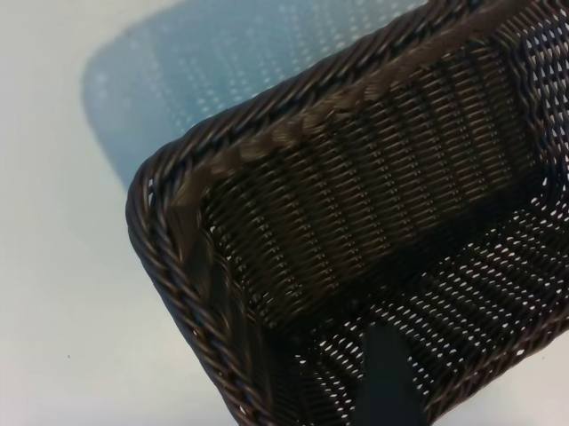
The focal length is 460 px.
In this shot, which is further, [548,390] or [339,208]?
[548,390]

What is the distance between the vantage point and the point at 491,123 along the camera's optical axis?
0.922ft

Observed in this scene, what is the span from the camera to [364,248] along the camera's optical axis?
0.274m

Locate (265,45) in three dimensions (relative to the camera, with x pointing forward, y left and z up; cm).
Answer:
(24.7, 1.3, 8.3)

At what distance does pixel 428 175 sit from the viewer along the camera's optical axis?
0.276 metres

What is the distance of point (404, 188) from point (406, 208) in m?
0.012

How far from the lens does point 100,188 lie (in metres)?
0.238

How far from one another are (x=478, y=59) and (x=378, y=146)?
0.078 meters

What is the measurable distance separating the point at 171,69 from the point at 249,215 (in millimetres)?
85

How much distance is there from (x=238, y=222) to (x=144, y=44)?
3.95 inches

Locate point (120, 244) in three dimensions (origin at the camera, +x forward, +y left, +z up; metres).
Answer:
(0.250, 0.091, -0.023)

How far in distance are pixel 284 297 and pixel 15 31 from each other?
0.187 meters

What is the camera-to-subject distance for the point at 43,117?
0.221m

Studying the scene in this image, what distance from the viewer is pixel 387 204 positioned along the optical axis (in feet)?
0.893

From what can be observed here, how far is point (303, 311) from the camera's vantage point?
0.271 metres

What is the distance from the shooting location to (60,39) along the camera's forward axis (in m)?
0.214

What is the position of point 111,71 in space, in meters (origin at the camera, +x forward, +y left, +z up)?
(0.225, 0.087, 0.063)

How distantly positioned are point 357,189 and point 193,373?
0.492ft

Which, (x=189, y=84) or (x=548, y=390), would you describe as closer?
(x=189, y=84)

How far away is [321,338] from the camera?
10.68 inches
